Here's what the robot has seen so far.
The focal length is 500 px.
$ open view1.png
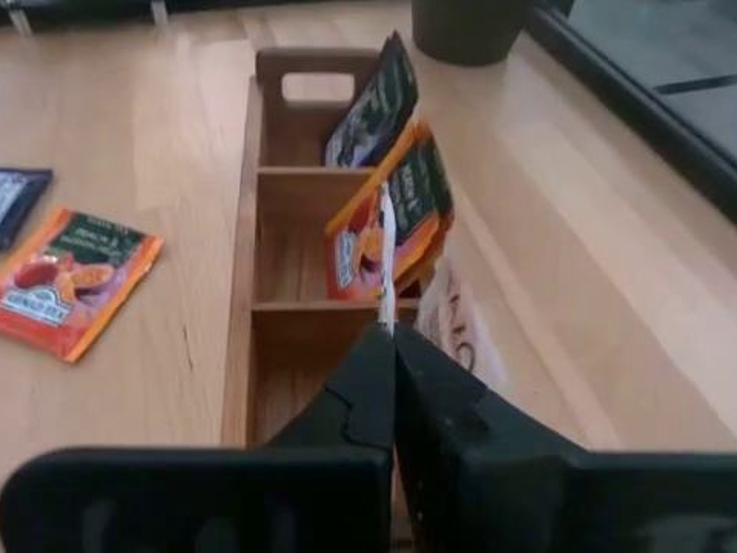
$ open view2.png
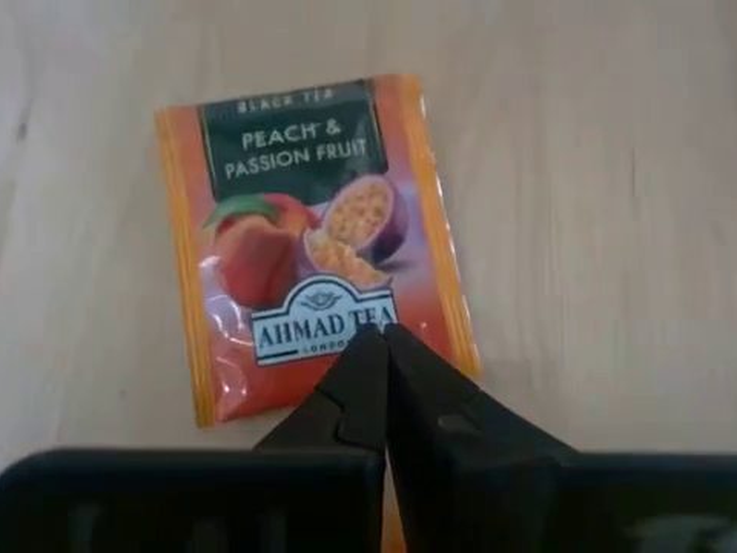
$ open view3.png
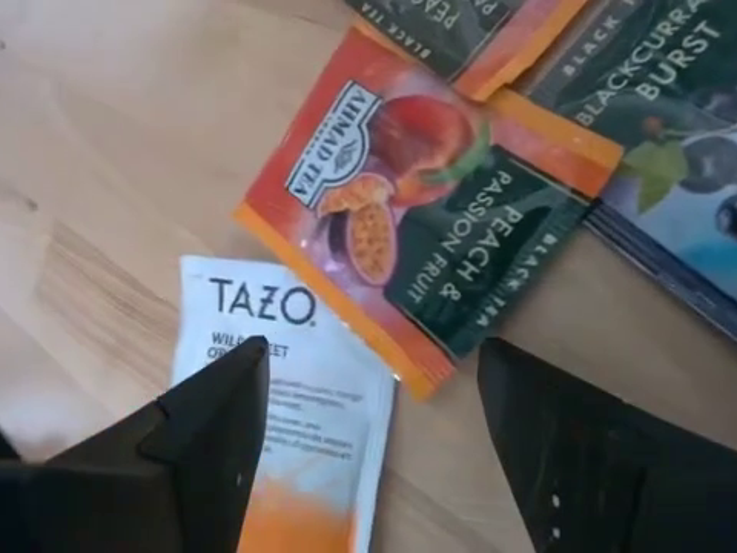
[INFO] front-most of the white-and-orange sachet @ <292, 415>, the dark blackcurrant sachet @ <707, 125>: dark blackcurrant sachet
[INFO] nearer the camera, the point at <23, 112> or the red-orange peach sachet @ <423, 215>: red-orange peach sachet @ <423, 215>
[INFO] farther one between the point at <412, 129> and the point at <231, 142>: point at <231, 142>
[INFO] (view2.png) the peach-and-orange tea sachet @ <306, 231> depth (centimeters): 11.8
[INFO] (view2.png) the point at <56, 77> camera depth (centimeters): 13.5
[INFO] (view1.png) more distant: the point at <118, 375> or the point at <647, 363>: point at <647, 363>
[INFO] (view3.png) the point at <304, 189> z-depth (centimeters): 13.1
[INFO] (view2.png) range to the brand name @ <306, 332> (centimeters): 11.3
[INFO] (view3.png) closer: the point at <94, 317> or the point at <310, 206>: point at <310, 206>
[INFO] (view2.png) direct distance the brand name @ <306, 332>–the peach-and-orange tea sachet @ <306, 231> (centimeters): 2.4
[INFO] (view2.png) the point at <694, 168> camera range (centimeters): 12.5
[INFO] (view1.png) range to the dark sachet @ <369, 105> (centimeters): 25.3
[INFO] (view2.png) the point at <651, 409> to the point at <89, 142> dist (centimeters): 15.3
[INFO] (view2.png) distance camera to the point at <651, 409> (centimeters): 11.3
